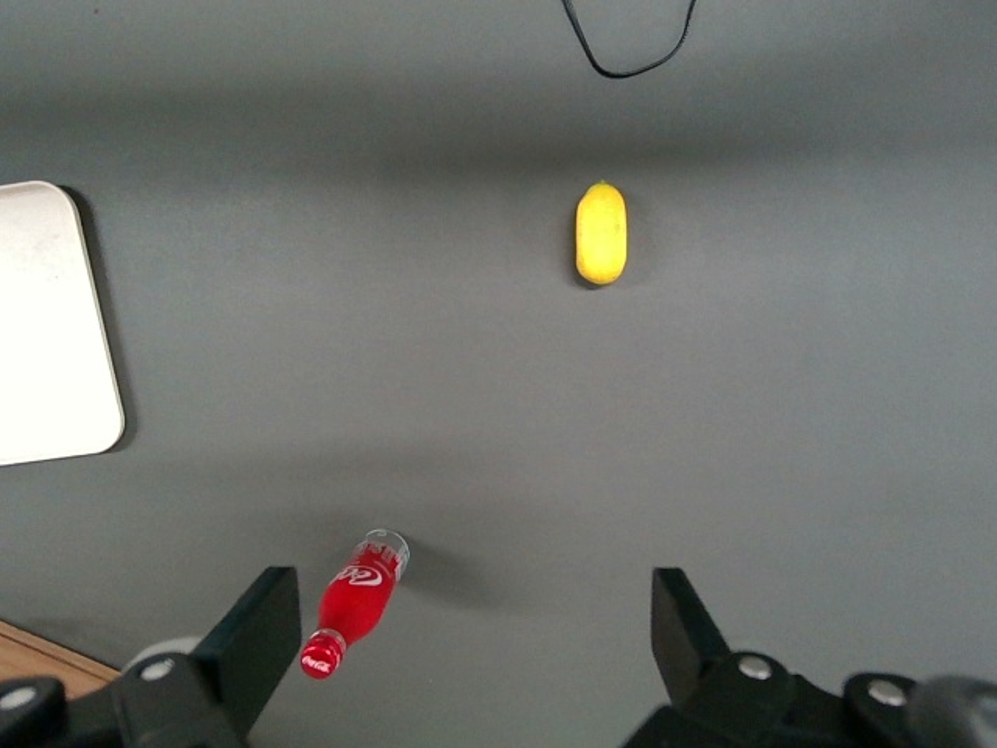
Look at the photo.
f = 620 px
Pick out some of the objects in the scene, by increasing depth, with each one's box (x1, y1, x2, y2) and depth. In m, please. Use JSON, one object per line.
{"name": "red coca-cola bottle", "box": [301, 530, 410, 679], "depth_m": 0.484}
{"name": "yellow plastic object", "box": [576, 182, 628, 285], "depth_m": 0.506}

